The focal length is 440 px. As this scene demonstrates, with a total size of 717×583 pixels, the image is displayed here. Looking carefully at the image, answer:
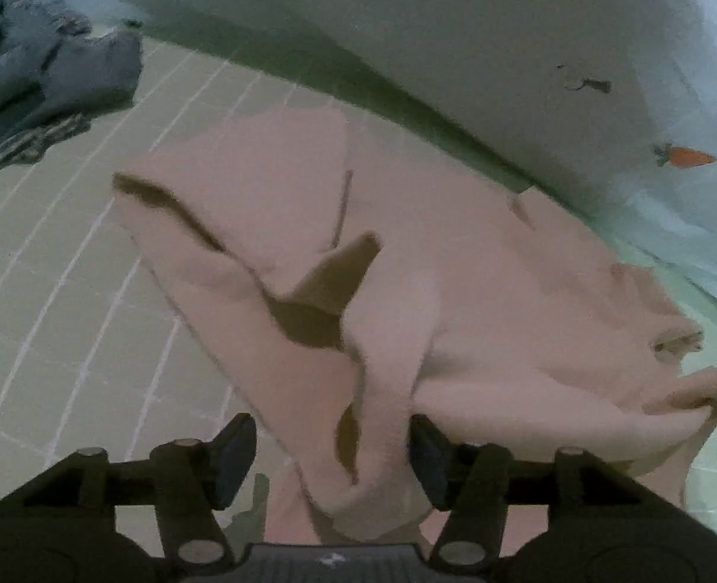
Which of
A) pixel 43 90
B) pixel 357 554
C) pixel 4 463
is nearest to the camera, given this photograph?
pixel 357 554

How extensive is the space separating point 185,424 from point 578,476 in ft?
0.574

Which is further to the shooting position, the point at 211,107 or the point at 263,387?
the point at 211,107

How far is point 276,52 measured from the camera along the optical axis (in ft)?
1.250

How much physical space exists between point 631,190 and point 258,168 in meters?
0.366

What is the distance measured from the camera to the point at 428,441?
11.6 centimetres

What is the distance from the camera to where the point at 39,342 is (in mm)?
183

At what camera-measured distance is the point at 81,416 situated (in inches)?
6.86

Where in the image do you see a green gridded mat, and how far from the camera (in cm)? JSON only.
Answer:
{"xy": [6, 333], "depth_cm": 17.7}

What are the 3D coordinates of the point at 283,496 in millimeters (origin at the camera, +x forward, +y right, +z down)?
(192, -35, 97)

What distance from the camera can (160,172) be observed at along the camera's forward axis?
0.268 m

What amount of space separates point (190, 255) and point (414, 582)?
0.231 metres

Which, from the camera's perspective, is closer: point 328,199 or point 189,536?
point 189,536

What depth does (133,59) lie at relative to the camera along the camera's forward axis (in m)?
0.318

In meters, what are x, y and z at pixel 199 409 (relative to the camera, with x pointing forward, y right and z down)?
(0.200, -0.078, 0.058)

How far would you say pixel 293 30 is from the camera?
34.5 cm

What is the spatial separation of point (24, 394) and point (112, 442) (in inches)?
2.11

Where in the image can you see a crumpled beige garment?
(449,303)

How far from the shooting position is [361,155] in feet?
1.163
